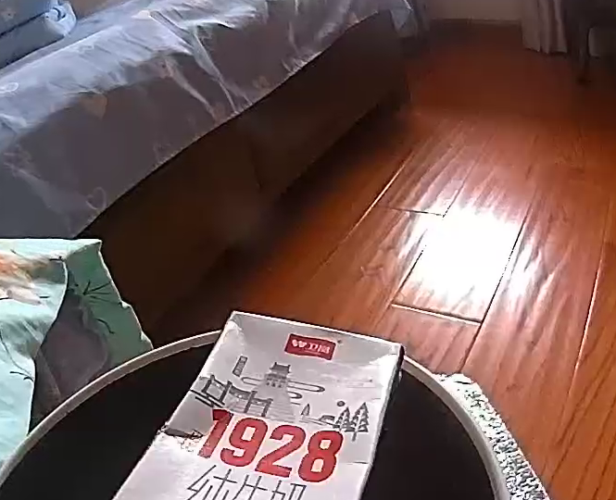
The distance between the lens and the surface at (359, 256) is one hundred eleven centimetres.
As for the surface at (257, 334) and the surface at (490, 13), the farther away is the surface at (490, 13).
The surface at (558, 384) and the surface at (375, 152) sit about eighty-six centimetres from each other.
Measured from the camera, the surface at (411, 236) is one hundred thirteen centimetres away.
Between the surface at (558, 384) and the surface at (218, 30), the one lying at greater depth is the surface at (218, 30).
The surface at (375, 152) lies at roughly one hundred forty-eight centimetres from the camera.
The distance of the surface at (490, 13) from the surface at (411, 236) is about one hundred sixty centimetres.
